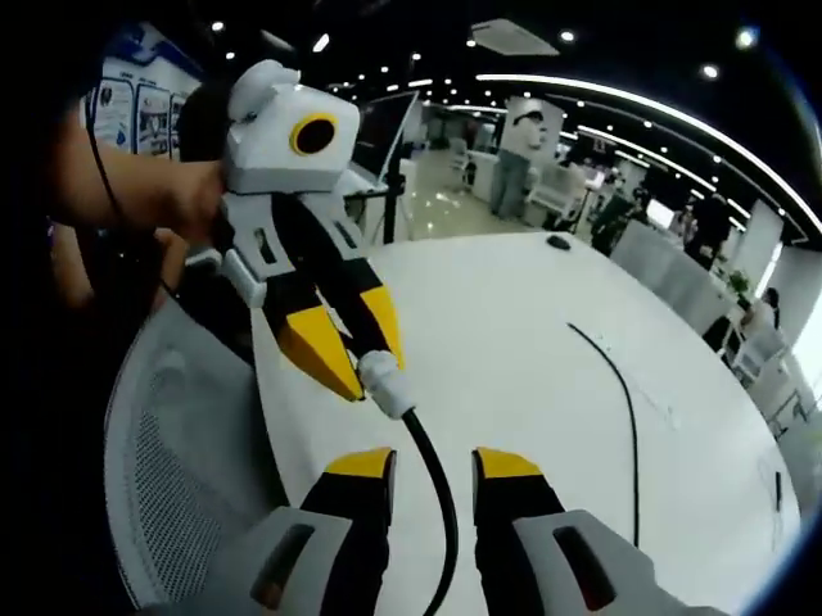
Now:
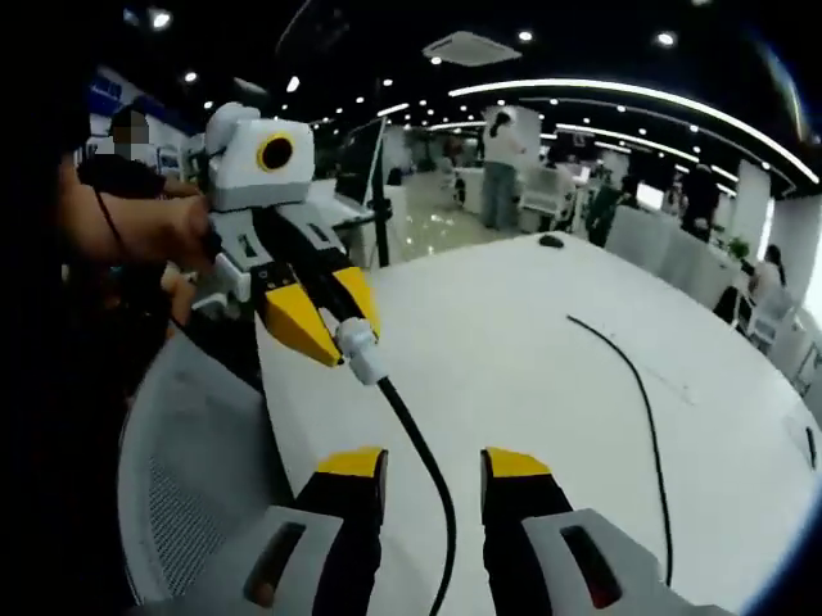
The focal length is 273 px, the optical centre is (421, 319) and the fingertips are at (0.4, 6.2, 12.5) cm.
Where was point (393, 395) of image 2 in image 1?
[413, 421]
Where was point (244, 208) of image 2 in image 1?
[264, 193]
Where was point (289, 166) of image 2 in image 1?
[326, 152]
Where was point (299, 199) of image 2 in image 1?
[329, 189]
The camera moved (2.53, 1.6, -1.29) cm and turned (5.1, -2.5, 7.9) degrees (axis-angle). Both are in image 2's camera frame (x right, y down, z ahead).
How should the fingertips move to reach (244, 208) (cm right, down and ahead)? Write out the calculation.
In image 1: (264, 193)
Lens distortion: too large to triangulate
Estimated depth: about 15.1 cm
Right of the camera: about -12.5 cm
Down from the camera: about -7.9 cm
From the fingertips = (right, down, depth) - fingertips = (-12.5, -7.9, 15.1) - (0.4, 6.2, 12.5) = (-12.9, -14.1, 2.6) cm
Would closing now pinch that exact spot? no
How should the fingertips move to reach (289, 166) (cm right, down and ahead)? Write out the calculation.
In image 1: (326, 152)
Lens distortion: too large to triangulate
Estimated depth: about 15.3 cm
Right of the camera: about -9.3 cm
Down from the camera: about -10.8 cm
From the fingertips = (right, down, depth) - fingertips = (-9.3, -10.8, 15.3) - (0.4, 6.2, 12.5) = (-9.7, -17.0, 2.8) cm
Would closing now pinch that exact spot? no
